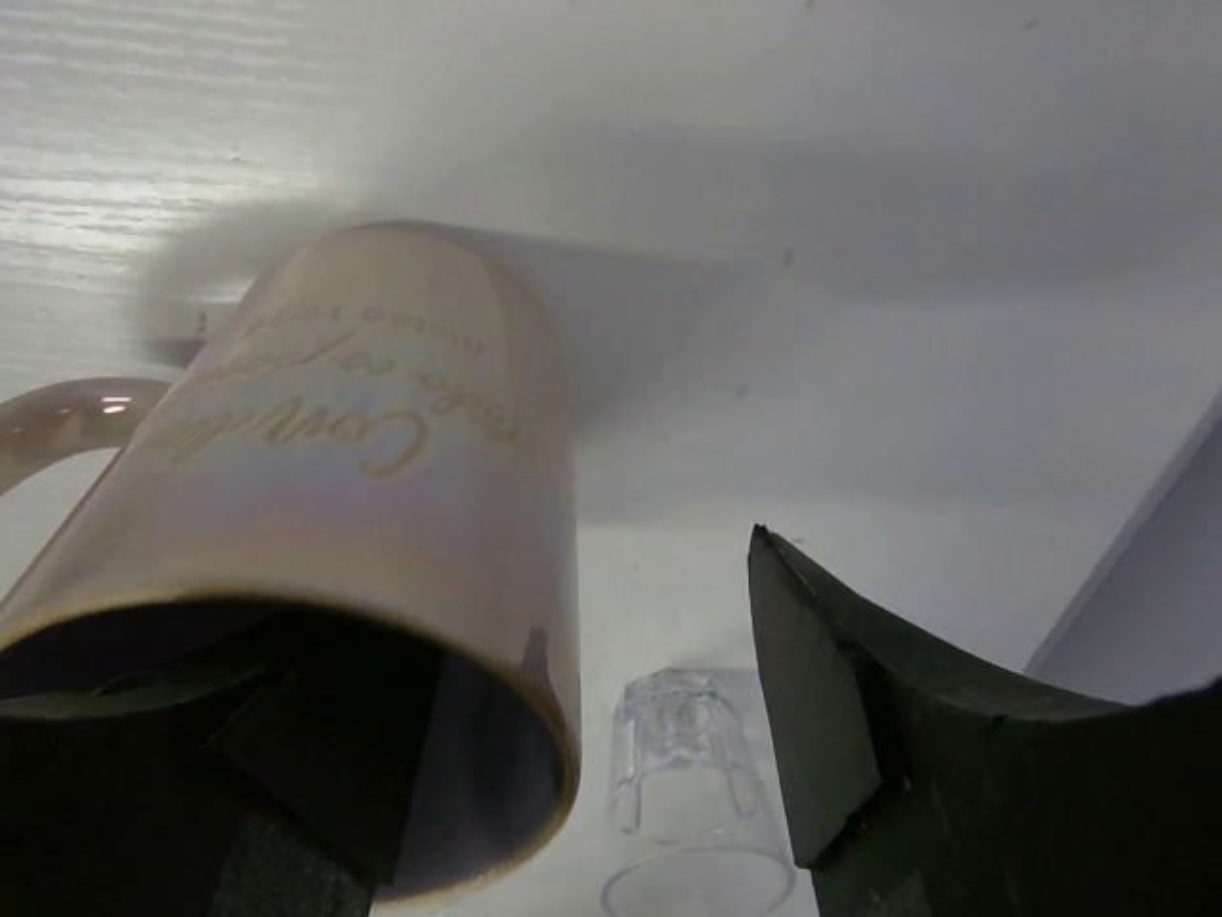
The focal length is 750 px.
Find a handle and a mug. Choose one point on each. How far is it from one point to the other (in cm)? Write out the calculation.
Handle: pixel (58, 421), depth ≈ 16.0 cm
Mug: pixel (358, 453), depth ≈ 10.2 cm
Offset across the image ≈ 8.6 cm
Depth offset = 16.0 − 10.2 = 5.8 cm
Straight-line distance = √(offset across the image² + depth offset²) = √(8.6² + 5.8²) = 10.4 cm
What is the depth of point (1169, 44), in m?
0.161
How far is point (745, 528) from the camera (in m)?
0.240
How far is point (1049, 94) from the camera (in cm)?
16.5
